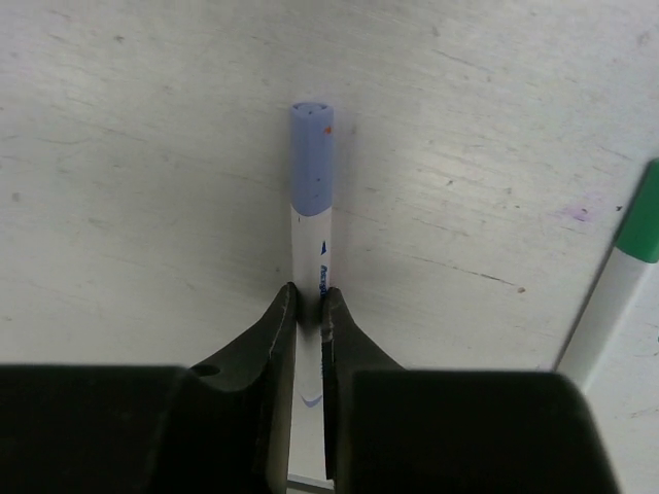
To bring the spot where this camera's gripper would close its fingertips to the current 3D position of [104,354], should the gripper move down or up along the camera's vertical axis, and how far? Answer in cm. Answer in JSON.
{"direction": "down", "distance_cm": 3.0}

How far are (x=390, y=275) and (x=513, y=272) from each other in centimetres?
4.4

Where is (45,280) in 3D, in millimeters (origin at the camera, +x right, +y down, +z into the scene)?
(-115, 11, 161)

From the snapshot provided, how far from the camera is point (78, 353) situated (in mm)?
183

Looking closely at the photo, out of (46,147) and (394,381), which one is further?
(46,147)

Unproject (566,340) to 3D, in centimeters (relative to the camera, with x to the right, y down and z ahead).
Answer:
(9.5, 3.5, 16.0)

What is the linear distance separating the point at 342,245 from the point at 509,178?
2.30 inches

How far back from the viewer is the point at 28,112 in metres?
0.12

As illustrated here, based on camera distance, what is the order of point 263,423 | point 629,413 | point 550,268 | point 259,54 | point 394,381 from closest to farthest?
point 394,381 < point 263,423 < point 259,54 < point 550,268 < point 629,413

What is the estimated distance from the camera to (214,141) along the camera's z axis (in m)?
0.13

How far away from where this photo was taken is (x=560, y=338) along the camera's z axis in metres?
0.16

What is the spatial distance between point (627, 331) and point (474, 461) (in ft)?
0.54

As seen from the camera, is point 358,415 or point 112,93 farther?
point 112,93

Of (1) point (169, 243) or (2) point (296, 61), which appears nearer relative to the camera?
(2) point (296, 61)

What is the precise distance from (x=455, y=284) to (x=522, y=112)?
0.06 m

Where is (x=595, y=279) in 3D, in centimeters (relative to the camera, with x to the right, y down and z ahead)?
(9.6, 0.9, 14.4)

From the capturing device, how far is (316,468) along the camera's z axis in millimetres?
221

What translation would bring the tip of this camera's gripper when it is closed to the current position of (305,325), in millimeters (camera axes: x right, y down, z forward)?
(-3, 11, 4)

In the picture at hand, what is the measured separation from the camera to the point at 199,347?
176 mm

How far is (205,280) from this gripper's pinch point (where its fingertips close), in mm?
42

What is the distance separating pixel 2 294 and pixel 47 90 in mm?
96

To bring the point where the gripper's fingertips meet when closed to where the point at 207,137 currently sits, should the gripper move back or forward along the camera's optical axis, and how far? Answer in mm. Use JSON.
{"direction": "back", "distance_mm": 24}

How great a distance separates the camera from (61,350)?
183mm

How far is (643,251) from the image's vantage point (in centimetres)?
12.6

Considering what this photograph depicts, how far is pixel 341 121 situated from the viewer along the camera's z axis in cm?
12.0

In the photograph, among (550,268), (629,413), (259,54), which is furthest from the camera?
(629,413)

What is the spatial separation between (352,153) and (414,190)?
23 millimetres
